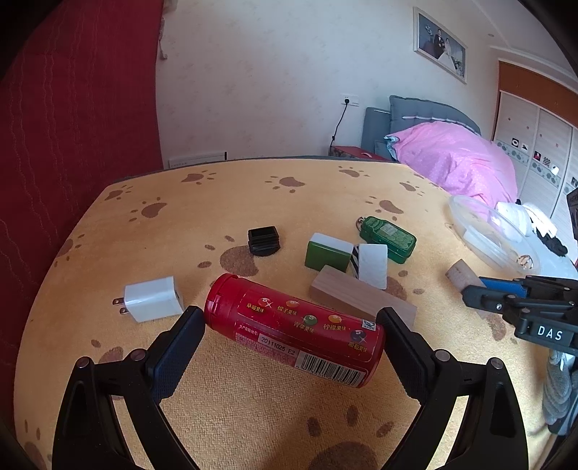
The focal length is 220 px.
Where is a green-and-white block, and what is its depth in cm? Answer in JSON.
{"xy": [324, 248], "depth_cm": 19.1}
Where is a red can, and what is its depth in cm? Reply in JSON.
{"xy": [336, 346], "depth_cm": 9.0}
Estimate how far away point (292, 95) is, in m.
1.31
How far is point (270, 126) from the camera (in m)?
1.40
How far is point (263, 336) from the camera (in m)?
0.10
